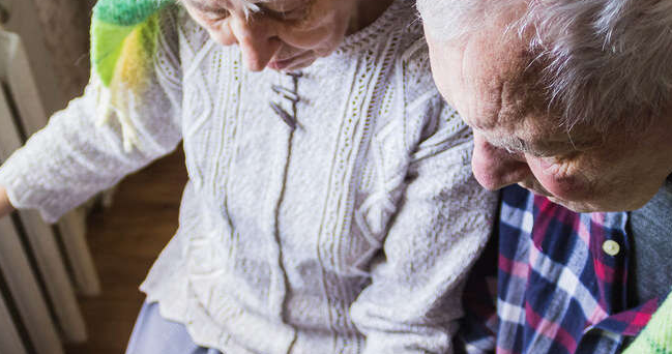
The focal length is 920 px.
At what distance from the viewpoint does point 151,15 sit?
105cm

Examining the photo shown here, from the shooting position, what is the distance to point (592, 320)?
958mm

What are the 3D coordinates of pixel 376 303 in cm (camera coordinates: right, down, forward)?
(5, 15, 112)

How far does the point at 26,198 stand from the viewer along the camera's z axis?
119 centimetres

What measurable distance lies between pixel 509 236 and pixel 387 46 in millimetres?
250

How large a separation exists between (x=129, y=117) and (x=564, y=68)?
25.2 inches

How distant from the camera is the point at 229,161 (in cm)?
111

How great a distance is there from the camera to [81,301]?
1930 millimetres

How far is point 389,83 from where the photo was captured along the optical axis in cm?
100

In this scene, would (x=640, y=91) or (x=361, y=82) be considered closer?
(x=640, y=91)

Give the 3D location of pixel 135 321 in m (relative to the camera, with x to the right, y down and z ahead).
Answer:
(-0.41, 0.29, 1.90)

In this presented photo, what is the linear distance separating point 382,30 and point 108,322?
1.14 metres

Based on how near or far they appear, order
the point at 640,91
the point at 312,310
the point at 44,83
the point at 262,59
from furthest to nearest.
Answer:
the point at 44,83 > the point at 312,310 > the point at 262,59 > the point at 640,91

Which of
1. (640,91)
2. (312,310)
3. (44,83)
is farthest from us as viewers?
(44,83)

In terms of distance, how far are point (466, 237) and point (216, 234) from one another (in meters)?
0.35

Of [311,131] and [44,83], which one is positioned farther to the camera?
[44,83]

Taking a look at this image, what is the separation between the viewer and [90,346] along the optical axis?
1.86 metres

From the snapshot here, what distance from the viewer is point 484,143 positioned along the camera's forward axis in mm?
783

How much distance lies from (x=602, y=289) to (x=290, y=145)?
374 millimetres

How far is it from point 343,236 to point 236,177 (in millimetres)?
149

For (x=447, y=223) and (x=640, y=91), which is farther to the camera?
(x=447, y=223)

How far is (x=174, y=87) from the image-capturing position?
3.69 feet

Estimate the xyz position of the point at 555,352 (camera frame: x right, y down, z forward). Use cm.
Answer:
(24, 19, 102)
